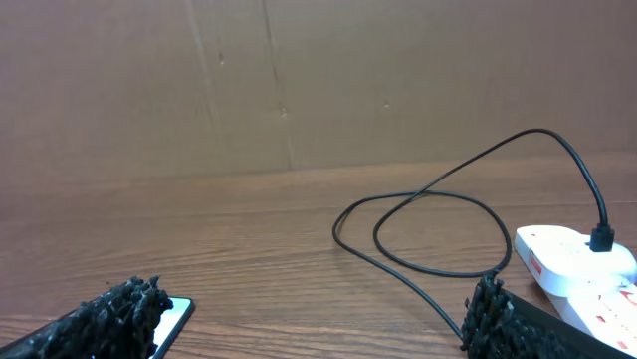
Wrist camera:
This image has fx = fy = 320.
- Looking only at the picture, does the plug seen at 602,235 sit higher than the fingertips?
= Yep.
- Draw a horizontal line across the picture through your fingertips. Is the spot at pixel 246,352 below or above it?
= Below.
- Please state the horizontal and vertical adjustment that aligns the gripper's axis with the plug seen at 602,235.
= 0.232 m right, 0.080 m down.
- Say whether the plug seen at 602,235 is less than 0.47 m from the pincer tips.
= Yep.
